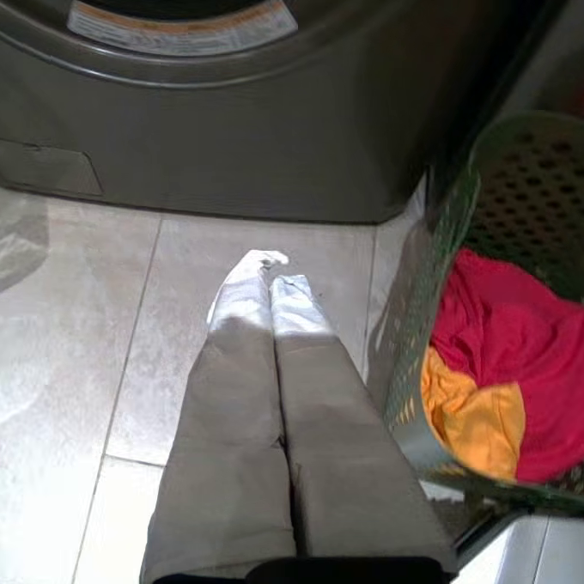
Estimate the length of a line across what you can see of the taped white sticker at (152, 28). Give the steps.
Physical size ≈ 24.3 cm
Edges: (68, 28), (297, 28)
Size in pixels = 297 - 68 = 229 px
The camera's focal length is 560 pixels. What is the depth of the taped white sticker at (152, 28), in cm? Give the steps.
Depth = focal length · physical size / size in pixels = 560 · 24.3 / 229 = 59.4 cm
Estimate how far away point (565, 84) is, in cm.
53.9
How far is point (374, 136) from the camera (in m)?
0.660
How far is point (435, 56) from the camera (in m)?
0.547
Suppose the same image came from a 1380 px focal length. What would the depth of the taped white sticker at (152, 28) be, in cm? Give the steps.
Depth = focal length · physical size / size in pixels = 1380 · 24.3 / 229 = 146.4 cm
